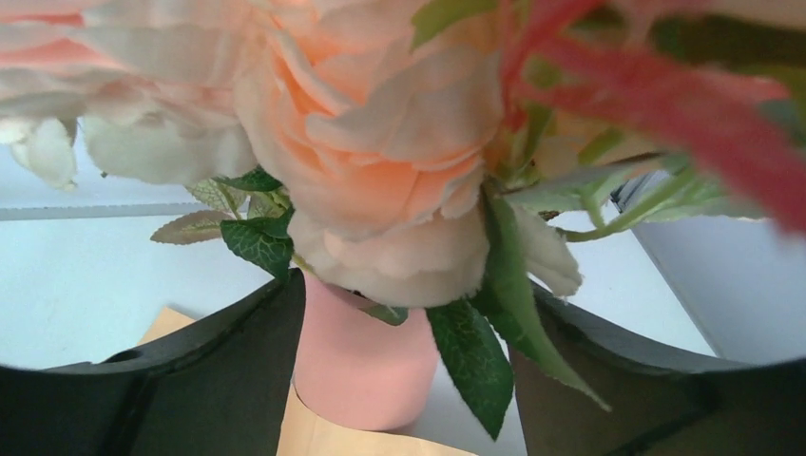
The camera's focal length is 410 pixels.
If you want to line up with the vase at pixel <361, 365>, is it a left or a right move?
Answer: Left.
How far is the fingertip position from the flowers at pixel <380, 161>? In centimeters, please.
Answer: approx 8.6 cm
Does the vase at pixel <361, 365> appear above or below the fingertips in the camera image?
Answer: Below.
